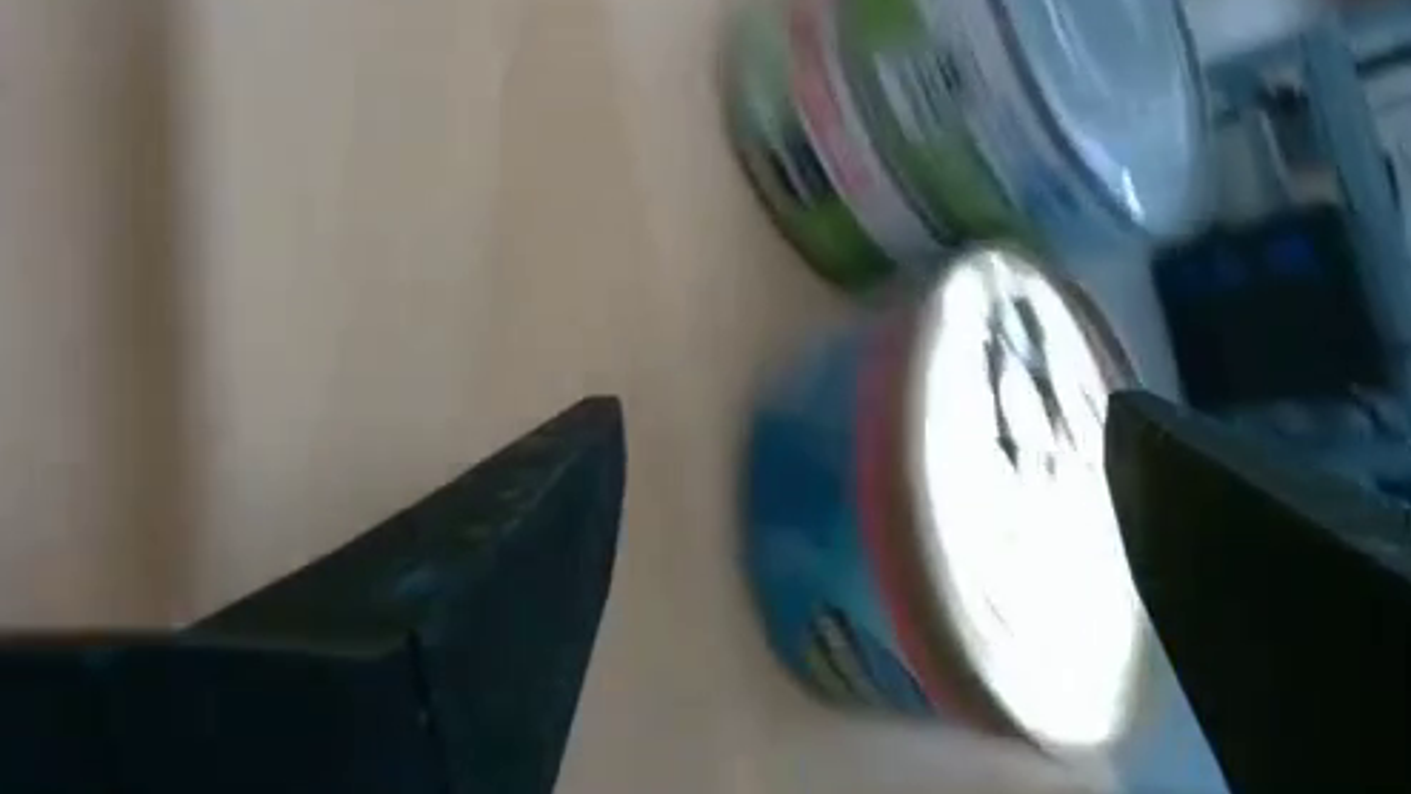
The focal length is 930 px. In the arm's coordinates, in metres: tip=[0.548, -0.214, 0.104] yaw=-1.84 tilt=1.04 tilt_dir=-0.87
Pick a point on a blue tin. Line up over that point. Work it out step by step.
Blue tin: at (952, 495)
Spot straight below the gripper: (589, 512)
Gap right in the picture ≈ 0.027 m
Gap up in the picture ≈ -0.001 m
Picture right, in the arm's axes = (cos(yaw), sin(yaw)) = (cos(-1.84), sin(-1.84)) = (-0.266, -0.964)
Picture up, in the arm's axes = (-sin(yaw), cos(yaw)) = (0.964, -0.266)
Move = gap right · picture right + gap up · picture up = 0.027 · (-0.266, -0.964) + (-0.001) · (0.964, -0.266) = (-0.008, -0.026) m
New position = tip + move = (0.548, -0.214) + (-0.008, -0.026) = (0.540, -0.240) m
Distance to move = √((-0.008)² + (-0.026)²) = 0.027 m
Lined up before the move (within 0.02 m)? 0.027 ≥ 0.02, so no
